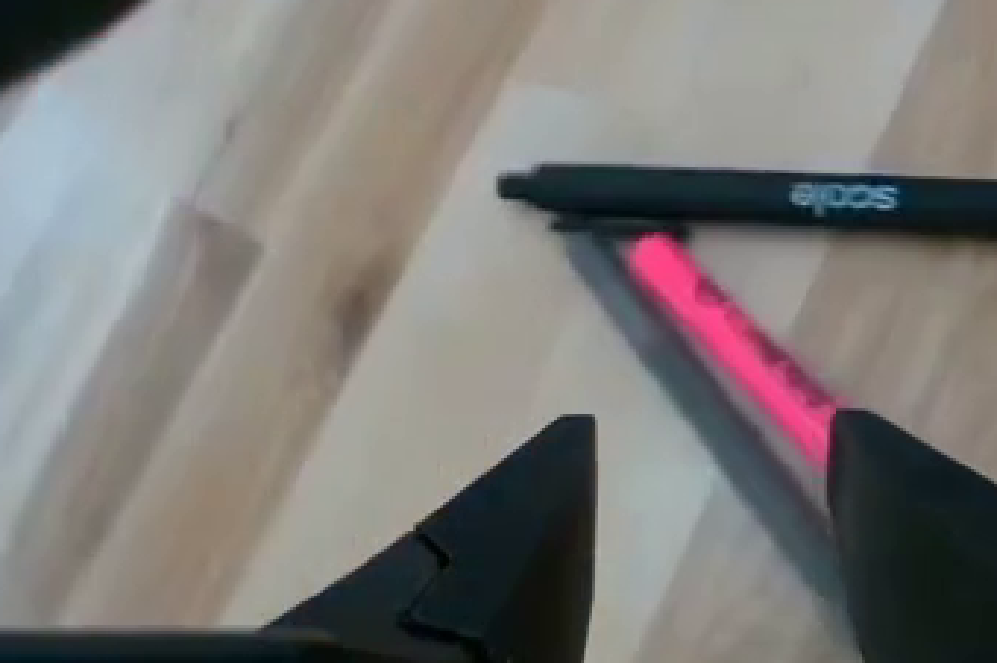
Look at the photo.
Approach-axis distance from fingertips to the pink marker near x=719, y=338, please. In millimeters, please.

60 mm.

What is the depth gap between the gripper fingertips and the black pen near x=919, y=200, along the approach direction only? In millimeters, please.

61 mm.

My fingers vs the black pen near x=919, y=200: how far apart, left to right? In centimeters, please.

Right by 3.9 cm.

